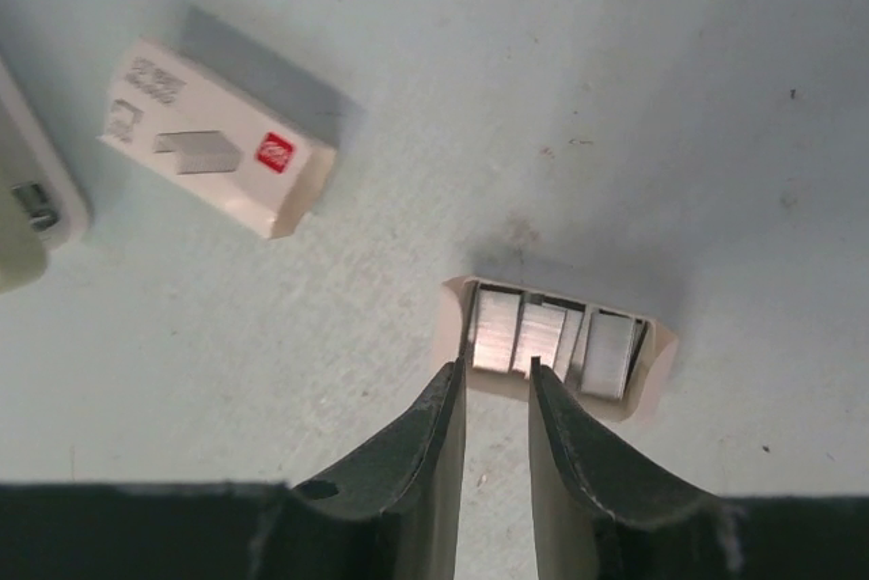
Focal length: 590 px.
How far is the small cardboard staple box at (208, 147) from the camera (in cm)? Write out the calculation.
Real size ≈ 2.9 cm
Endpoints: (185, 187), (241, 93)
Size in the image = √((241 - 185)² + (187 - 93)²) = 109 px
Depth = focal length · real size / size in the image = 590 · 2.9 / 109 = 15.7 cm
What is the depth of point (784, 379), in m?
0.17
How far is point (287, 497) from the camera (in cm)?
3.4
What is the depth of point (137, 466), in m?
0.24
